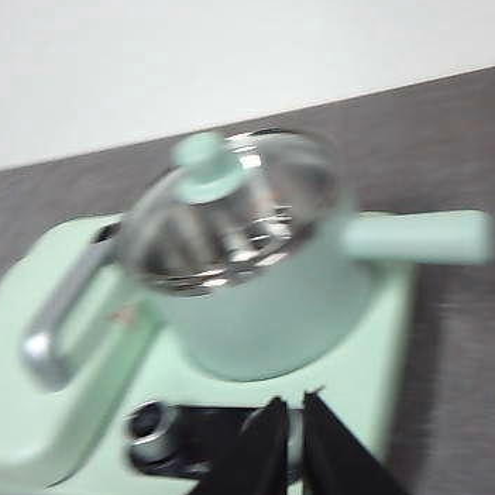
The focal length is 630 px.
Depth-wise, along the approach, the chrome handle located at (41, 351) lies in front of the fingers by 251 millimetres.
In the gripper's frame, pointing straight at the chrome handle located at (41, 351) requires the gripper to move down.
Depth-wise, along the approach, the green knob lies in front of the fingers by 280 millimetres.
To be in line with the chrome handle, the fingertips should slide 158 millimetres left.
